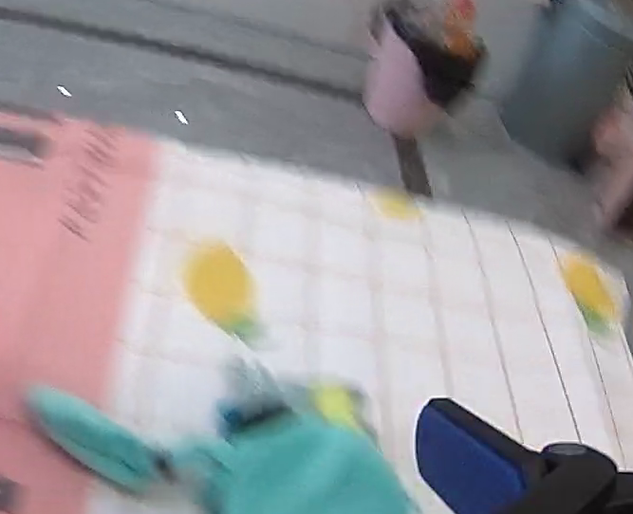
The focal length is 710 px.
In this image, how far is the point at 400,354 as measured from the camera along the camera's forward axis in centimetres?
45.1

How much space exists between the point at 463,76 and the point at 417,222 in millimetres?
878

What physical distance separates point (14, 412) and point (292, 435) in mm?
139

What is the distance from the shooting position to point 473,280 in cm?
52.8

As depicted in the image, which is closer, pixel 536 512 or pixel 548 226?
pixel 536 512

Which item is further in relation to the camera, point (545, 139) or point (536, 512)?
point (545, 139)

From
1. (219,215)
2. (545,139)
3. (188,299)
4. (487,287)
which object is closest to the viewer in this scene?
(188,299)

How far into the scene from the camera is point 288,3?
1547 millimetres

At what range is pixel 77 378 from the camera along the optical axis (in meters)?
0.36

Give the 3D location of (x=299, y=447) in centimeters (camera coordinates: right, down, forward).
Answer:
(-0.6, 8.6, 31.6)

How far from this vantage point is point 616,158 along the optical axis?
5.360ft

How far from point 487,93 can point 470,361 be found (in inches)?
54.22

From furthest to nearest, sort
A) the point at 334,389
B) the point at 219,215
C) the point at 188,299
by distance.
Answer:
the point at 219,215, the point at 188,299, the point at 334,389

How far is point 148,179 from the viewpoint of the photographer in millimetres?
474

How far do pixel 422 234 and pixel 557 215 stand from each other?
1.02 metres

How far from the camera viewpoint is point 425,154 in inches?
56.59

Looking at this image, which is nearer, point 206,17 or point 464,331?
point 464,331

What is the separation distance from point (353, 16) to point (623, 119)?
2.343ft

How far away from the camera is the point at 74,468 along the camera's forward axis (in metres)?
0.32

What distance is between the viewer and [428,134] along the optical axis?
1.50 m

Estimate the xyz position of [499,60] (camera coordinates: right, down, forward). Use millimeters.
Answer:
(459, -471, 1660)

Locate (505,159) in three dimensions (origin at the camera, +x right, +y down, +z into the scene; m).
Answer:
(0.427, -0.212, 1.550)

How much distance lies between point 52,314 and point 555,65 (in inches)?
56.15
